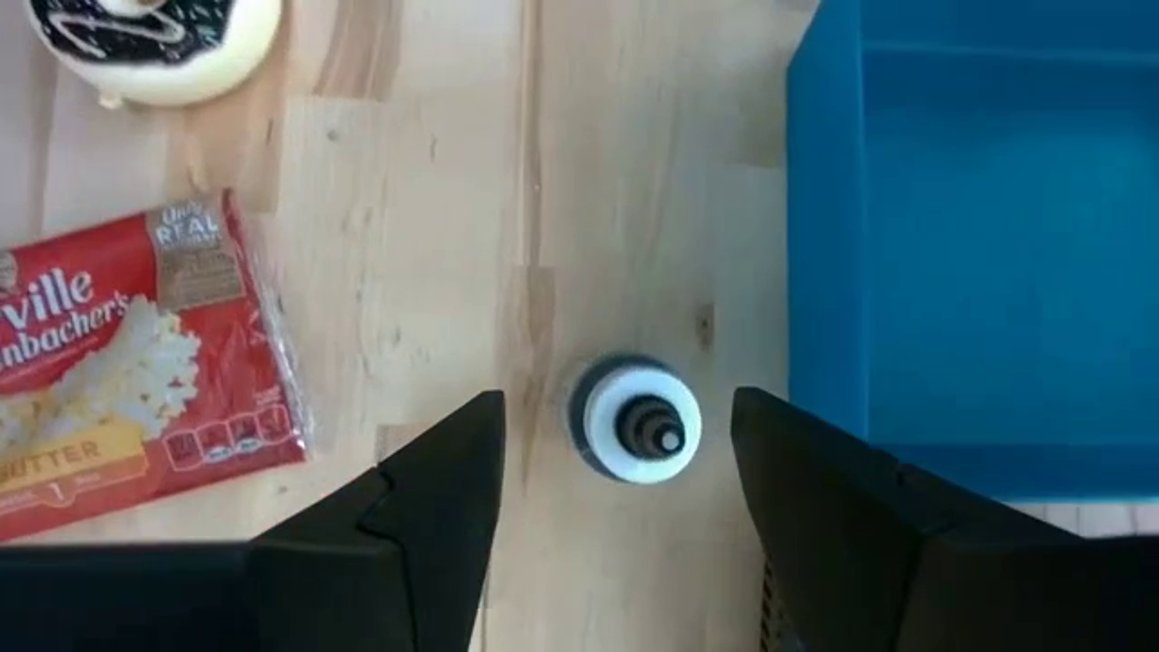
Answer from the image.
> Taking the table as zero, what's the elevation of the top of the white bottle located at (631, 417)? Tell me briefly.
Its top is 10.2 cm up.
